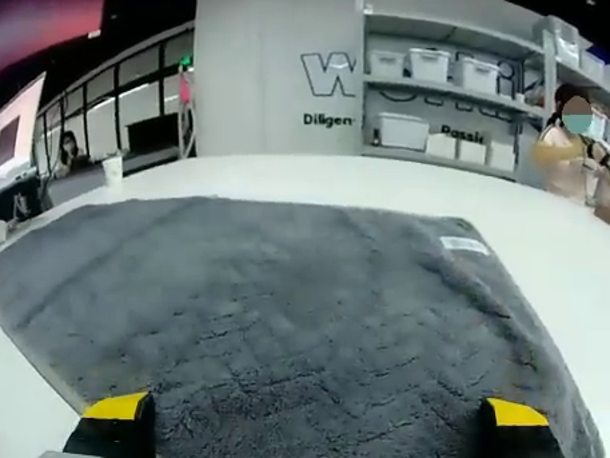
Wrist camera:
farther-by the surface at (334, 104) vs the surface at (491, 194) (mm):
1959
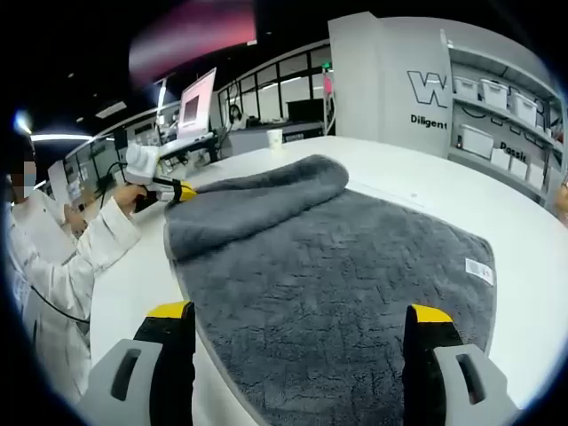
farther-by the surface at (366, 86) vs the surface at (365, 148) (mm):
1264
